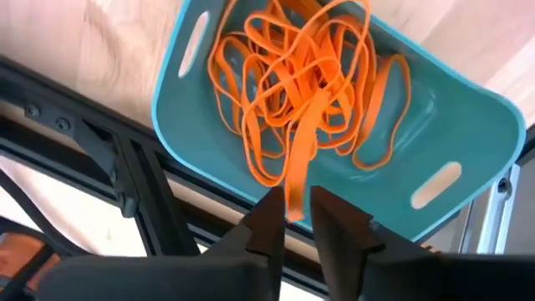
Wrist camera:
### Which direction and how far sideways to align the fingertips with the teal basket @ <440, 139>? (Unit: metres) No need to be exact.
It's 0.09 m right.

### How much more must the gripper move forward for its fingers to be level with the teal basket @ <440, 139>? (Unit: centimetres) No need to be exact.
I'd say 5 cm.

